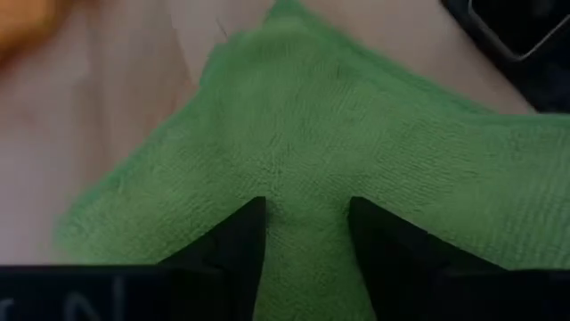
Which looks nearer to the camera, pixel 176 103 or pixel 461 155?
pixel 461 155

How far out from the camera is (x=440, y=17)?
0.170 m

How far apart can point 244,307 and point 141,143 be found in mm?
103

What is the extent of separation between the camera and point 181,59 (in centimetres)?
16.5

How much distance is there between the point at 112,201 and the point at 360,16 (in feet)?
0.549

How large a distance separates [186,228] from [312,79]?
0.292ft

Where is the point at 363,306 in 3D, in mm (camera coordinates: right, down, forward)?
(28, 53, 106)

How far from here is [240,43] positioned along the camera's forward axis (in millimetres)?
151

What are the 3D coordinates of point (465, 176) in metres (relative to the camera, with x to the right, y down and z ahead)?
(0.075, 0.006, 0.121)

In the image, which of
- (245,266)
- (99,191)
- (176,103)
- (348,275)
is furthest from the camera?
(176,103)

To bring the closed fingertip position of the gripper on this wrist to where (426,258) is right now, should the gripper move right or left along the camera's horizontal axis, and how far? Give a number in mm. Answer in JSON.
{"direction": "right", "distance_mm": 20}

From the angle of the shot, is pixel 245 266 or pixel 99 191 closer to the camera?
pixel 245 266

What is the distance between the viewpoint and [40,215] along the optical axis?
0.131 meters

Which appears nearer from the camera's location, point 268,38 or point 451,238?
point 451,238

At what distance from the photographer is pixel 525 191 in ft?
0.386

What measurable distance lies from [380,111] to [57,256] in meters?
0.155

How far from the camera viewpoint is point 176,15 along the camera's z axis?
180 mm

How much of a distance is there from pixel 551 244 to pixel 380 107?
0.085 m

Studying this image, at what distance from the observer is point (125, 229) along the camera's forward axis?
122mm

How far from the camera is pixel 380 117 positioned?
0.428 feet

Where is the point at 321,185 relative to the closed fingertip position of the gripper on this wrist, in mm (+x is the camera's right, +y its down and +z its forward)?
(4, -10, 11)

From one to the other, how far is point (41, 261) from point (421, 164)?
16.8 cm

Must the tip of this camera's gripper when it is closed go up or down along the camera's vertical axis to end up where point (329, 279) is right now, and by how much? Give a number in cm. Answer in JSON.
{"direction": "down", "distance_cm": 2.5}

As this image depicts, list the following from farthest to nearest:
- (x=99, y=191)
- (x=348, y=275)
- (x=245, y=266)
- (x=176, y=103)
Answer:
(x=176, y=103), (x=99, y=191), (x=348, y=275), (x=245, y=266)

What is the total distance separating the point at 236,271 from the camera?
0.205 ft

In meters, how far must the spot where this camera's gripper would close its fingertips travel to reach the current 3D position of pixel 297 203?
0.011

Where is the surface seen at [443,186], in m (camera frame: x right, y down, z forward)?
(0.065, 0.010, 0.119)
